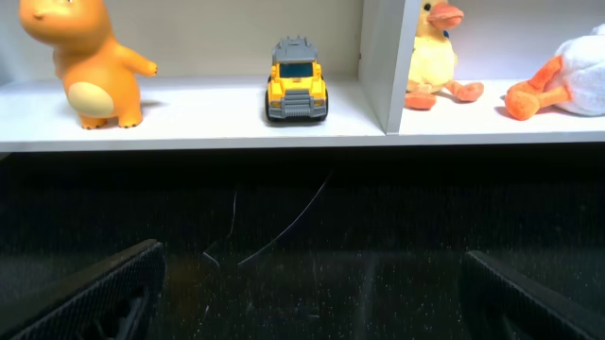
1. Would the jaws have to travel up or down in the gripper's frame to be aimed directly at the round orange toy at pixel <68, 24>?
Move up.
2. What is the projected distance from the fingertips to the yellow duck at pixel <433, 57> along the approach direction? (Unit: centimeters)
Roughly 29.6 cm.
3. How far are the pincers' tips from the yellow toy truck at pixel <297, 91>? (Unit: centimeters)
Around 21.9 cm, I'd say.
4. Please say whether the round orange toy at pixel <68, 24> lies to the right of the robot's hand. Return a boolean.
false
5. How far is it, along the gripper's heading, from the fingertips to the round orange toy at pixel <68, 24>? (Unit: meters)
0.193 m in the pointing direction.
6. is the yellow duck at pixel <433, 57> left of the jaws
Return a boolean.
false
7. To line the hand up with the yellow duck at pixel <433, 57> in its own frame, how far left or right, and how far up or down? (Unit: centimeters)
The gripper should go 13.3 cm to the right and 3.6 cm up.
